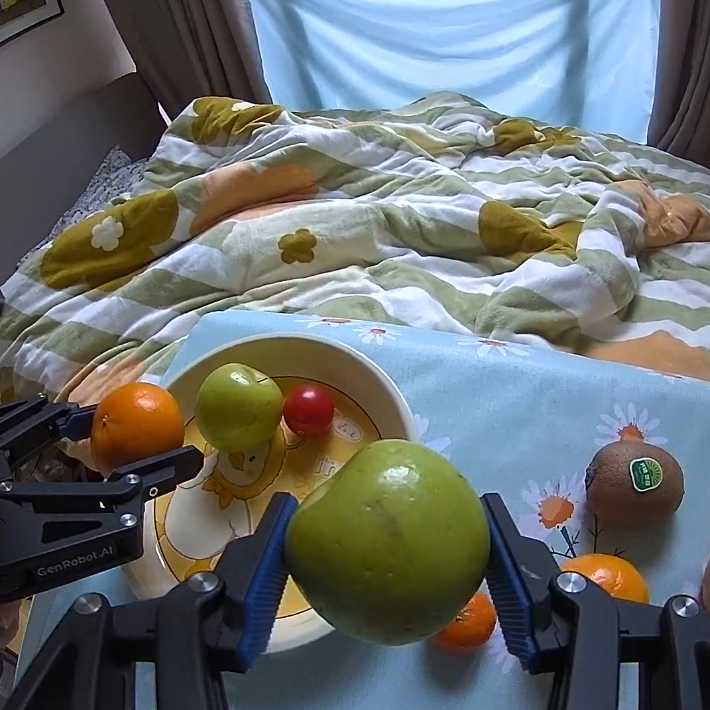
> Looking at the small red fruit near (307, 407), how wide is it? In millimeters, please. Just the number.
30
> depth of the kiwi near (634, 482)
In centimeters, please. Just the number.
18.2
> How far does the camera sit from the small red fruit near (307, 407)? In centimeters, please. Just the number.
24.0
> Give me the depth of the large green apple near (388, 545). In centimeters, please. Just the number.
8.1
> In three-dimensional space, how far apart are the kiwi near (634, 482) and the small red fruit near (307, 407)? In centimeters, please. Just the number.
19.0
